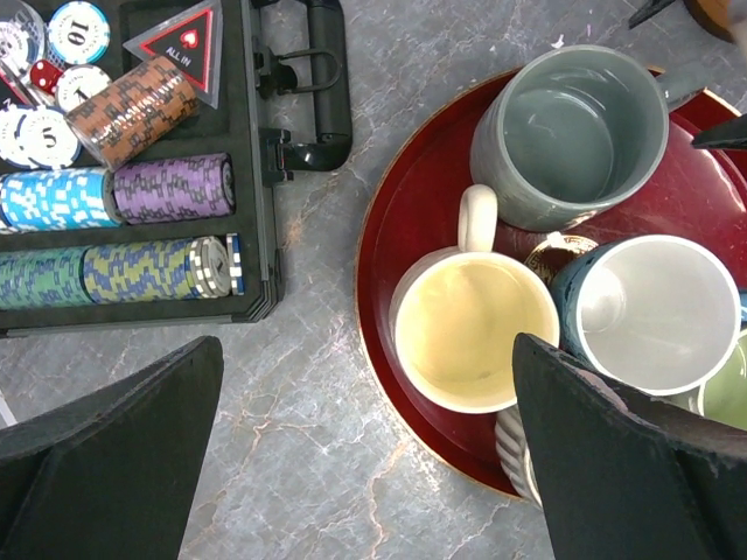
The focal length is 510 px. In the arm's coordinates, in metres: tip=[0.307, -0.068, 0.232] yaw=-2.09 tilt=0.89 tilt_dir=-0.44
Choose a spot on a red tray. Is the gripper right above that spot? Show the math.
Red tray: pixel (718, 198)
Going straight down, the gripper lands at: (390, 315)
Offset right in the image ≈ 0.225 m
Offset up in the image ≈ 0.076 m
Image right, in the arm's axes = (cos(yaw), sin(yaw)) = (cos(-2.09), sin(-2.09)) = (-0.496, -0.868)
Image up, in the arm's axes = (-sin(yaw), cos(yaw)) = (0.868, -0.496)
Move = offset right × image right + offset up × image up = 0.225 × (-0.496, -0.868) + 0.076 × (0.868, -0.496) = (-0.046, -0.233) m
Target = tip + move = (0.307, -0.068) + (-0.046, -0.233) = (0.261, -0.301) m
Distance to move = √((-0.046)² + (-0.233)²) = 0.237 m
Lined up (within 0.02 m)? 0.237 ≥ 0.02, so no
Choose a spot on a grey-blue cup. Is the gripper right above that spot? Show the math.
Grey-blue cup: pixel (571, 137)
Going straight down, the gripper lands at: (390, 315)
Offset right in the image ≈ 0.123 m
Offset up in the image ≈ 0.120 m
Image right, in the arm's axes = (cos(yaw), sin(yaw)) = (cos(-2.09), sin(-2.09)) = (-0.496, -0.868)
Image up, in the arm's axes = (-sin(yaw), cos(yaw)) = (0.868, -0.496)
Move = offset right × image right + offset up × image up = 0.123 × (-0.496, -0.868) + 0.120 × (0.868, -0.496) = (0.043, -0.166) m
Target = tip + move = (0.307, -0.068) + (0.043, -0.166) = (0.350, -0.234) m
Distance to move = √(0.043² + (-0.166)²) = 0.171 m
Lined up (within 0.02 m)? 0.171 ≥ 0.02, so no
